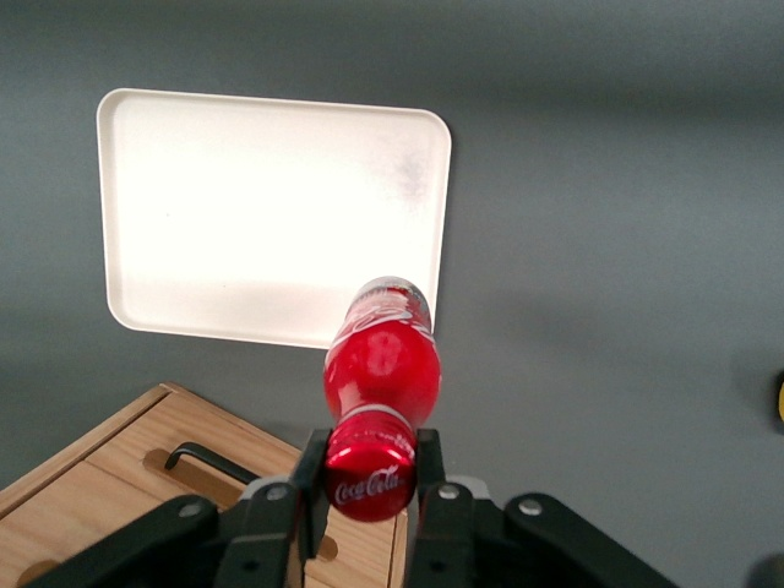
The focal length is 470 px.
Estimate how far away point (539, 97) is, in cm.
48.0
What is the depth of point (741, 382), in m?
0.537
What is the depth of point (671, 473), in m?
0.567
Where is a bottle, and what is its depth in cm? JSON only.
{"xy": [382, 366], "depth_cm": 18.2}
